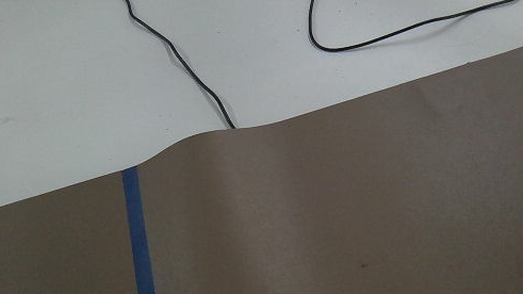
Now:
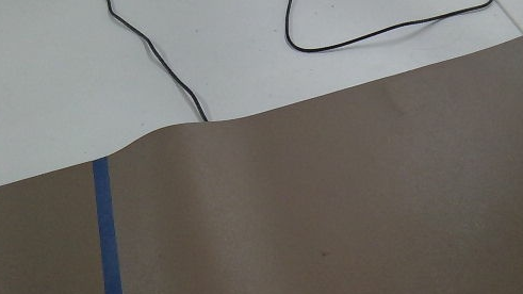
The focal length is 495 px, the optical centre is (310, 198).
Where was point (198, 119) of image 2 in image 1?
[224, 124]
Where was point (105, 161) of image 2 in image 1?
[135, 171]
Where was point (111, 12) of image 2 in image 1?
[131, 15]
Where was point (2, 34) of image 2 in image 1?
[24, 40]
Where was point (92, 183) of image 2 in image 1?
[122, 193]
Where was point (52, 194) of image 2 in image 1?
[83, 205]
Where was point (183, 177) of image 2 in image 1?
[215, 186]
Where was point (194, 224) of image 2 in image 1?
[228, 235]
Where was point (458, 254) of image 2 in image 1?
[504, 263]
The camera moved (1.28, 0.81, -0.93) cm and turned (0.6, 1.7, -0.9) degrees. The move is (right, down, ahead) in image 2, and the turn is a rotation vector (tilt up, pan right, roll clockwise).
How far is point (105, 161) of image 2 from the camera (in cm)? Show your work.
Same point in image 1: (135, 171)
Lens distortion: small
Without the rotation = (135, 171) rotated by (-0.6, -1.7, 0.9) degrees = (119, 173)
Parallax in x = 119 - 105 = 14 px
Pixels from centre = 119 - 310 = -191 px
Depth = (focal length × move right - pixels from centre × move ahead) / parallax = (495 × 1.28 - (-191) × (-0.93)) / 14 = (633.6 - 177.63) / 14 = 455.97 / 14 = 32.6 cm
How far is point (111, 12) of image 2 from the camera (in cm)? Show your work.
Same point in image 1: (131, 15)
Lens distortion: small
Without the rotation = (131, 15) rotated by (-0.6, -1.7, 0.9) degrees = (118, 16)
Parallax in x = 118 - 111 = 7 px, too small to triangulate
Estimated depth ≈ 57.8 cm
